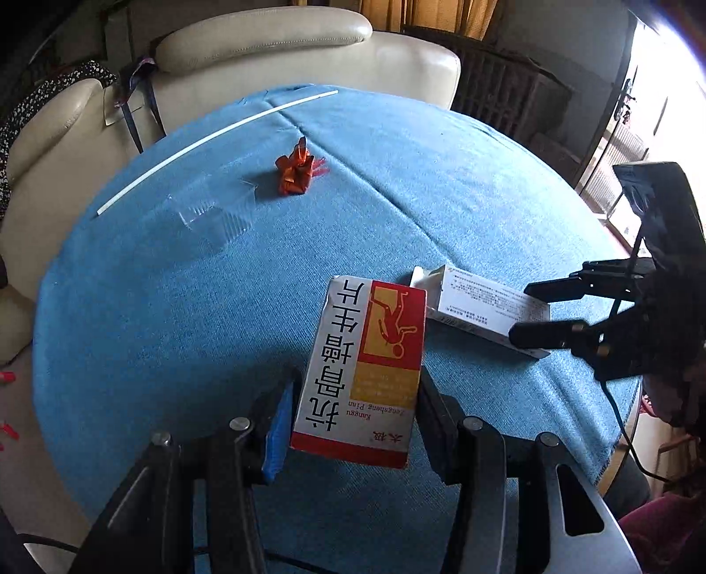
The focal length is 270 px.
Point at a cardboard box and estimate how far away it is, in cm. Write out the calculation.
Location: (358, 393)
Edges: (309, 361), (418, 380)
Apparent size = sqrt((418 - 309)**2 + (380 - 361)**2) = 111 px
Physical size ~ 4.6 cm
Distance = focal length * physical size / apparent size = 270 * 4.6 / 111 = 11.2 cm
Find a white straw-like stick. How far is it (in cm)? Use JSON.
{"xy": [182, 152], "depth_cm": 32.0}
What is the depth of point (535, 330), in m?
0.141
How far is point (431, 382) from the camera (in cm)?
10.3
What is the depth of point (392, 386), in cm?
10.5
